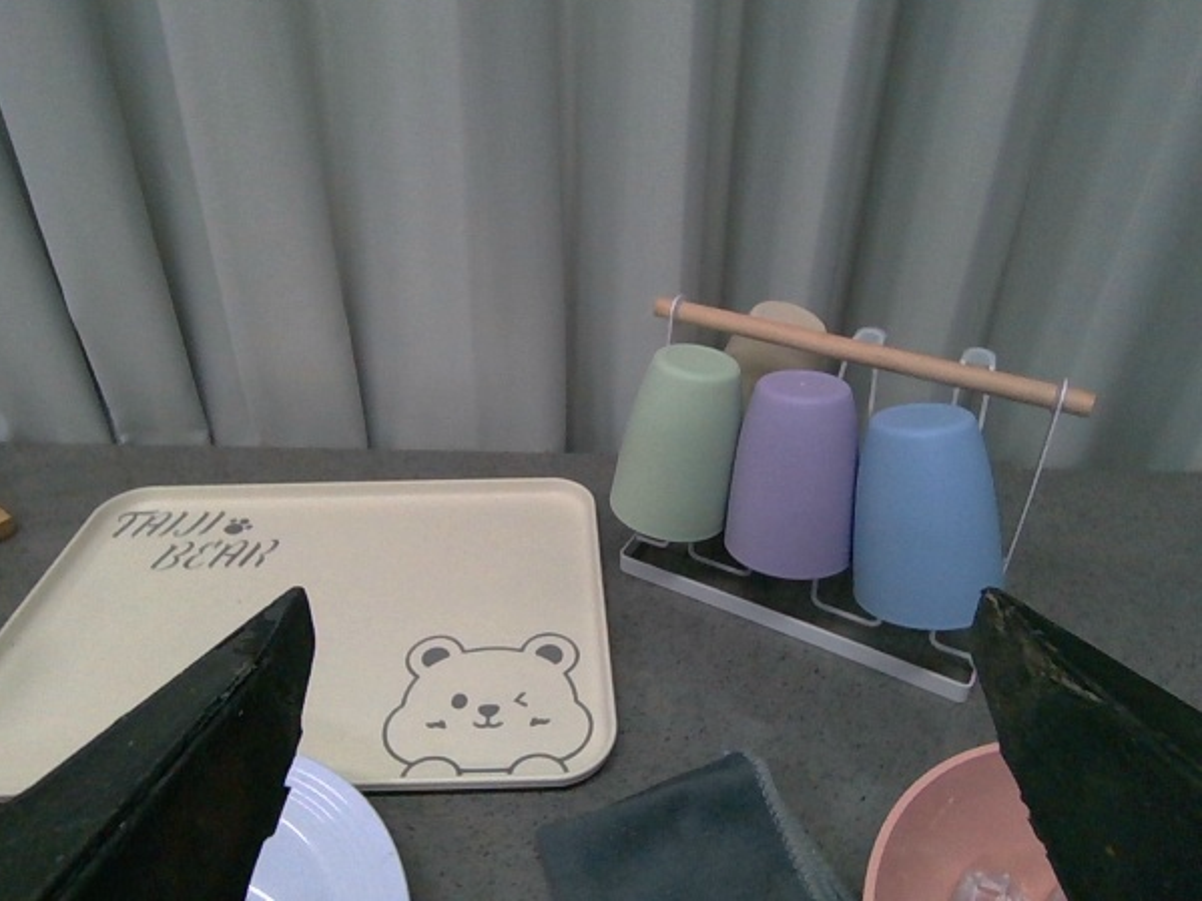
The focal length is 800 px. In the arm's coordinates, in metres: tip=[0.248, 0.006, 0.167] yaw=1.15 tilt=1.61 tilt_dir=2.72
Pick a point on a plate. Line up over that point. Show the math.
Plate: at (330, 851)
Spot straight below the gripper: below the picture
Offset right in the picture ≈ -0.120 m
Offset up in the picture ≈ 0.150 m
Picture right, in the arm's axes = (cos(yaw), sin(yaw)) = (cos(1.15), sin(1.15)) = (0.408, 0.913)
Picture up, in the arm's axes = (-sin(yaw), cos(yaw)) = (-0.913, 0.408)
Move = offset right · picture right + offset up · picture up = -0.120 · (0.408, 0.913) + 0.150 · (-0.913, 0.408) = (-0.186, -0.048) m
Goal = tip + move = (0.248, 0.006) + (-0.186, -0.048) = (0.062, -0.042) m
Length of the move = √((-0.186)² + (-0.048)²) = 0.192 m
Already lined up (within 0.02 m)? 0.192 ≥ 0.02, so no
